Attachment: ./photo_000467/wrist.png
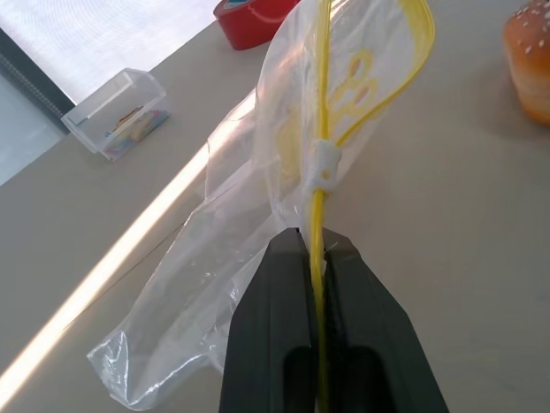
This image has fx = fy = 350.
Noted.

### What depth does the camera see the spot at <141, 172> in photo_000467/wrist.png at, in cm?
About 36.5 centimetres

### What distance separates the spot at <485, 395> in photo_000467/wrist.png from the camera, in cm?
About 11.1 centimetres

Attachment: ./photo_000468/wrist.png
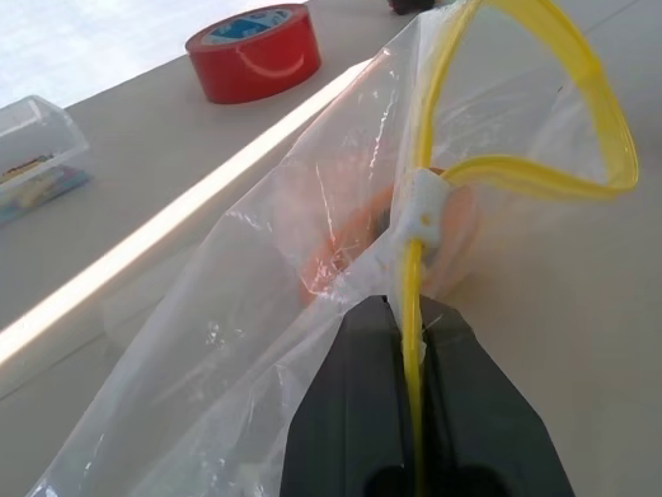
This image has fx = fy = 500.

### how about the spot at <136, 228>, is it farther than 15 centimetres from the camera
Yes

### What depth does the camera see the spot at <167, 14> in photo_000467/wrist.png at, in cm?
About 76.7 centimetres

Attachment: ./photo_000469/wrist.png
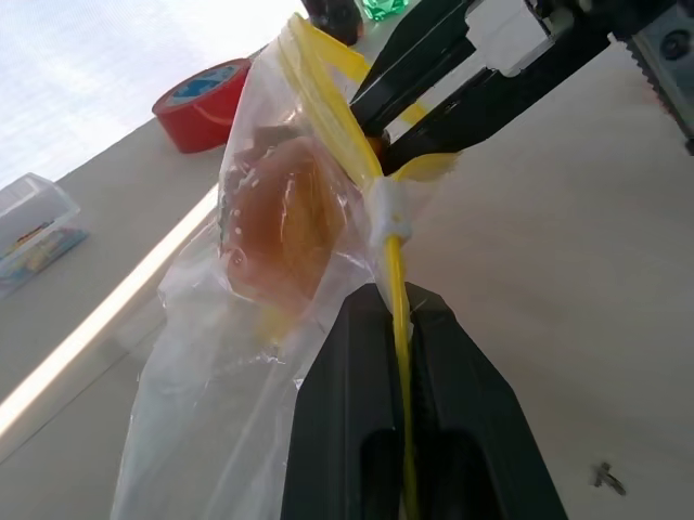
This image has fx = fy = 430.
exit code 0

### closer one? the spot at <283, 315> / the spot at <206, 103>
The spot at <283, 315>

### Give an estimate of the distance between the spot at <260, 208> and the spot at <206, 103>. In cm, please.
About 34.8 centimetres

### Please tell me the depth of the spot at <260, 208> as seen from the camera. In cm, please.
About 14.0 centimetres

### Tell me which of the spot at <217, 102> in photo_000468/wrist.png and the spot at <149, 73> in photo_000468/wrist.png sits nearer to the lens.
The spot at <217, 102> in photo_000468/wrist.png

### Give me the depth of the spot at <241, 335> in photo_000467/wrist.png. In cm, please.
About 6.3 centimetres

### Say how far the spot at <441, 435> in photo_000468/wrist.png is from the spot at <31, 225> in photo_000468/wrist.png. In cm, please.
About 40.1 centimetres

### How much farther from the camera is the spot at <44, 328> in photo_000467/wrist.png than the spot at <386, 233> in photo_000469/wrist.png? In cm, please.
18.2 centimetres

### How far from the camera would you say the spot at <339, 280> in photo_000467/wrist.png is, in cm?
About 7.0 centimetres

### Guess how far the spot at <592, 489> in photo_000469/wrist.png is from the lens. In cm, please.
About 12.2 centimetres

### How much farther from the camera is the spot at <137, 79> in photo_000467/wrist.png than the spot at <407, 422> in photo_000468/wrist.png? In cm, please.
39.2 centimetres

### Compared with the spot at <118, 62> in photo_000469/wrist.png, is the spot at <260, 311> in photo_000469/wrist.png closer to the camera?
Yes

